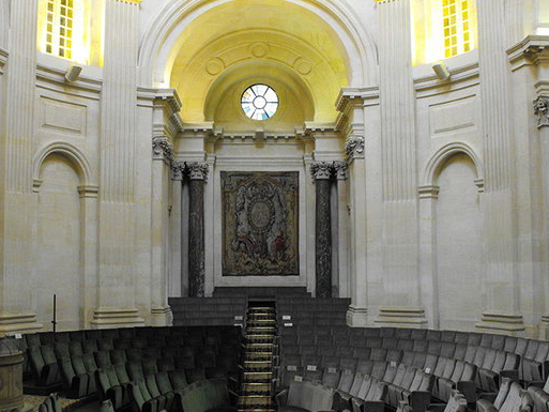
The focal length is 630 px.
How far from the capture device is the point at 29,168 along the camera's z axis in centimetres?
1595

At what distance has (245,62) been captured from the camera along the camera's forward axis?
85.3 feet

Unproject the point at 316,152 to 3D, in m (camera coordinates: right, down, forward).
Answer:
(1.61, -2.06, 24.46)

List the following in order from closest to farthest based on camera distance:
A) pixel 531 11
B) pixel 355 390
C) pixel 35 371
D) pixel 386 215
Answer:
pixel 355 390, pixel 35 371, pixel 531 11, pixel 386 215

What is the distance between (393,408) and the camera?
9.87 m

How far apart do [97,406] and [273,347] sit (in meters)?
4.87

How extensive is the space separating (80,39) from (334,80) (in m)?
10.2

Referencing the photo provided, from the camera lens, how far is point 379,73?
62.1ft

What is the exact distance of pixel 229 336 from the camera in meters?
15.3

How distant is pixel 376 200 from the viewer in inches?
740

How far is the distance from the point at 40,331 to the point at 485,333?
11.0m

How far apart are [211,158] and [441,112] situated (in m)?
10.8

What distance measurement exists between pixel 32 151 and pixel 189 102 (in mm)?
10144

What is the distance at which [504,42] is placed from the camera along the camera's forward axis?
51.0 ft

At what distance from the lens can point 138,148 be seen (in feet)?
62.0

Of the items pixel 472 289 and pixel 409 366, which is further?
pixel 472 289

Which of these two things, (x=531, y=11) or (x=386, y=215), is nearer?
(x=531, y=11)

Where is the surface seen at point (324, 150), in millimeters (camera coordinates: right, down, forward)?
(1942, -2149, 24481)

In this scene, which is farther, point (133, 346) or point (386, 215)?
point (386, 215)

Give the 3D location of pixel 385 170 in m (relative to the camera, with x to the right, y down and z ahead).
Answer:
(3.25, -1.03, 18.55)

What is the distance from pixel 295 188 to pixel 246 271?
156 inches

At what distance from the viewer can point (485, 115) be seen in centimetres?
1610

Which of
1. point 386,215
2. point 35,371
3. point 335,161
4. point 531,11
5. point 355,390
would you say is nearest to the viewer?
point 355,390
